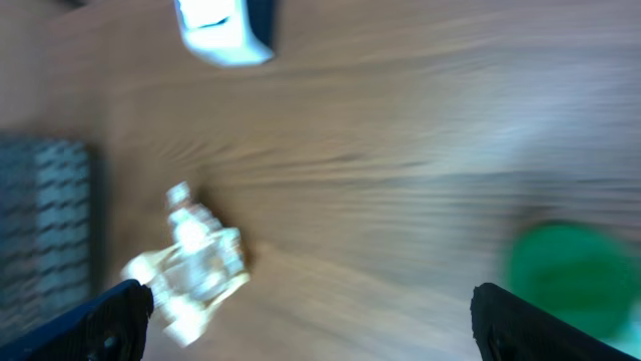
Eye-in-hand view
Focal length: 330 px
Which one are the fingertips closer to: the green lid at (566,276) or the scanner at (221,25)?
It's the green lid.
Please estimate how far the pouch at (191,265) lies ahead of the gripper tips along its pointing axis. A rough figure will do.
About 260 mm, forward only.
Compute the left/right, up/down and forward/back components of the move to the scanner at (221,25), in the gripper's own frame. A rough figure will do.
The fingertips will meet the scanner at (221,25) after a gripper-frame move of 104 mm to the left, 77 mm up and 309 mm forward.
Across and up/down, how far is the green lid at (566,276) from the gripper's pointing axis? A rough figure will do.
You'd move 136 mm to the right and 50 mm down.
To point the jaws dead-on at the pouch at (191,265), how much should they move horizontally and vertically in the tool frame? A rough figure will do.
The alignment correction needed for the pouch at (191,265) in the gripper's frame is 164 mm to the left and 203 mm down.
